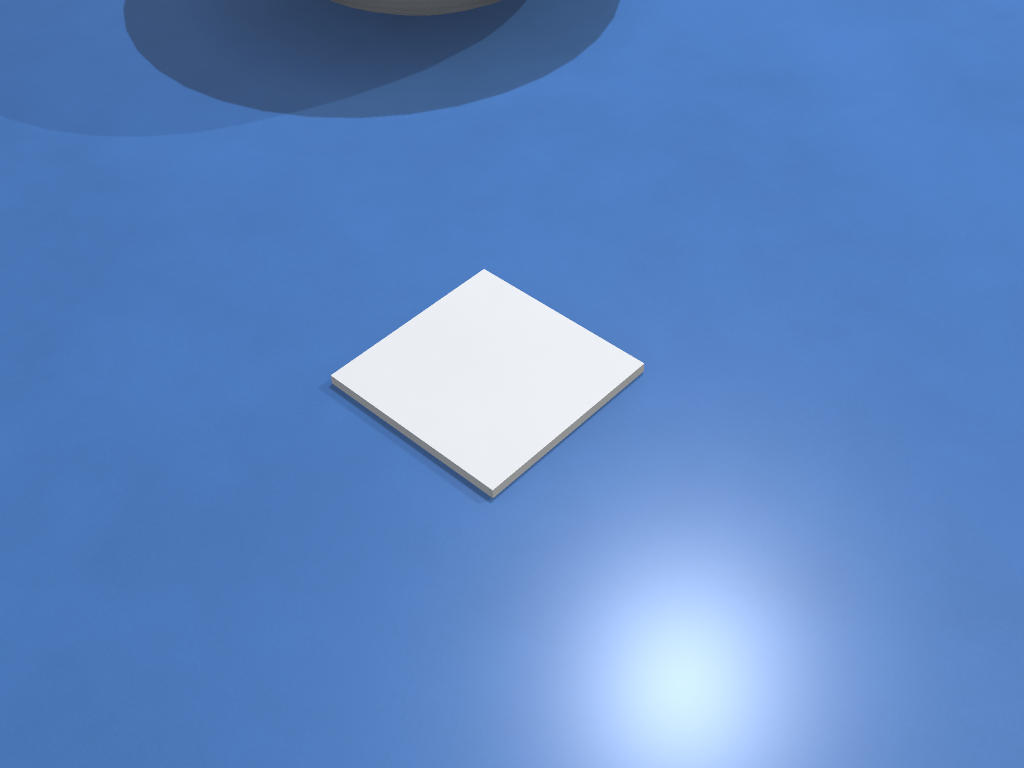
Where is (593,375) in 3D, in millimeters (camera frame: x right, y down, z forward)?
(22, -2, 323)

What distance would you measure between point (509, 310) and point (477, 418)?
0.043 meters

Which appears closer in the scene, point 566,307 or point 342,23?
point 566,307

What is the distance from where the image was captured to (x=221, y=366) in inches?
13.07

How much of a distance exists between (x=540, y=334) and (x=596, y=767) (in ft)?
0.422

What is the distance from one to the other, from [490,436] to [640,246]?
0.093 meters

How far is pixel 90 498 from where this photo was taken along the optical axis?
0.299 metres

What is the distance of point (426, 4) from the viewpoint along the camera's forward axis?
1.437 ft

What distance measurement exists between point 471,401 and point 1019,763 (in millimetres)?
154

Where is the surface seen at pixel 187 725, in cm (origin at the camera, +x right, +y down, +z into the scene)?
(-6.9, 7.3, 25.5)

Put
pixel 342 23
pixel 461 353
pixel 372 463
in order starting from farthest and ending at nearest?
pixel 342 23, pixel 461 353, pixel 372 463

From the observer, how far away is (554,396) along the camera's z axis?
318mm

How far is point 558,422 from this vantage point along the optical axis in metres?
0.311

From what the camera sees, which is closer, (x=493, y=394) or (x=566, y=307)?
(x=493, y=394)

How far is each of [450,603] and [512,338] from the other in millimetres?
87

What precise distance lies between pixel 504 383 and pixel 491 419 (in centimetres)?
1.4

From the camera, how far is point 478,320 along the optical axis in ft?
1.114

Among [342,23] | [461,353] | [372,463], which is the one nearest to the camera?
[372,463]

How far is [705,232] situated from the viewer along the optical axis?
14.63 inches

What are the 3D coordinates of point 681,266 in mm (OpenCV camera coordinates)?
(51, -35, 360)

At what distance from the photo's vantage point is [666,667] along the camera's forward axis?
263 mm

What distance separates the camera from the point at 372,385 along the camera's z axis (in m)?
0.322

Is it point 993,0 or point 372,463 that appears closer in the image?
point 372,463
